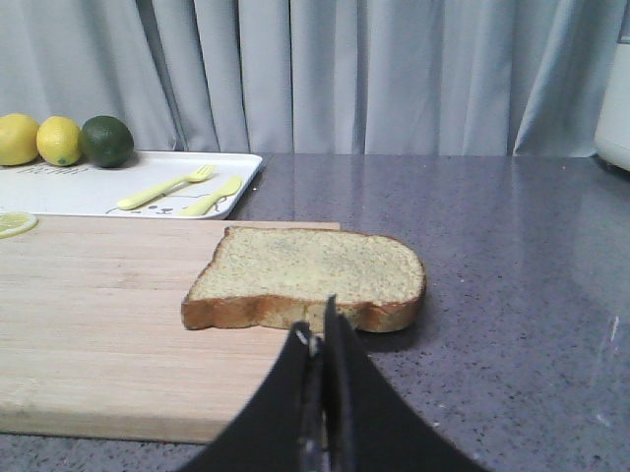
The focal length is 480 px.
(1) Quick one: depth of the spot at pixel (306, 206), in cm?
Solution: Approximately 53.6 centimetres
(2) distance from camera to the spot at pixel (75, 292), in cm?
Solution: Approximately 31.7 centimetres
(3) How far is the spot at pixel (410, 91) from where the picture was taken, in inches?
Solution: Approximately 28.4 inches
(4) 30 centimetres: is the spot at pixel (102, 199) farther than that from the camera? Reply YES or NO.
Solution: YES
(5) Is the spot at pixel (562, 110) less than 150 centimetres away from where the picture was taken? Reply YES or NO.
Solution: YES
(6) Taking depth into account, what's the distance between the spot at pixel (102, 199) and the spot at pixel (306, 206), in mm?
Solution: Approximately 226 millimetres
